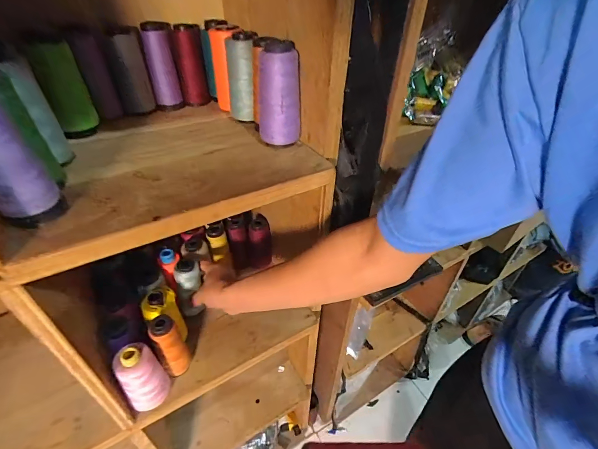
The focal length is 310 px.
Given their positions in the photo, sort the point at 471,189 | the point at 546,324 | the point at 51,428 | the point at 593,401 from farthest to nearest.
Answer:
the point at 51,428, the point at 546,324, the point at 593,401, the point at 471,189

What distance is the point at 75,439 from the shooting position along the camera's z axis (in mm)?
425

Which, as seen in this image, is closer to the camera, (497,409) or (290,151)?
(290,151)

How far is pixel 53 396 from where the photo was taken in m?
0.464

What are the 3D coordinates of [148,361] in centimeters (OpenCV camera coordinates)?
(-19.8, 18.1, 41.0)

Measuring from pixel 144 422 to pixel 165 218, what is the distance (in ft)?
1.150

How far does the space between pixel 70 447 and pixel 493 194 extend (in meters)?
0.587

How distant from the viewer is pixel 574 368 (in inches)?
12.64

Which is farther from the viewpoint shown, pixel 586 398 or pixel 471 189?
pixel 586 398

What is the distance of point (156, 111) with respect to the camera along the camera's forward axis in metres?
0.482

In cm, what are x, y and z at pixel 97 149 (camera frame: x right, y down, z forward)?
(-25.2, -9.4, 38.9)

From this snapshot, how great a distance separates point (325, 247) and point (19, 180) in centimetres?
28.5

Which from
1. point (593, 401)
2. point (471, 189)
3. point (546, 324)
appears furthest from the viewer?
point (546, 324)

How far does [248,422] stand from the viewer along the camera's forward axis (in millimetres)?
726

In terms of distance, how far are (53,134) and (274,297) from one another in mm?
309

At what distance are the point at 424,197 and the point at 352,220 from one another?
256 mm

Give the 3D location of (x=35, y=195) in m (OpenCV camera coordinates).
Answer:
(-0.220, -0.024, 0.259)

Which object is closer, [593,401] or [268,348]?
[593,401]

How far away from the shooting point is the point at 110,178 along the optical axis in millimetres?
337

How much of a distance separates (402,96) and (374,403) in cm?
106.5

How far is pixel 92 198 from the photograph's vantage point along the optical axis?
1.012ft

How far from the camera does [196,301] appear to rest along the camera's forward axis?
1.740 feet

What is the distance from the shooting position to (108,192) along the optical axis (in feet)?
1.036
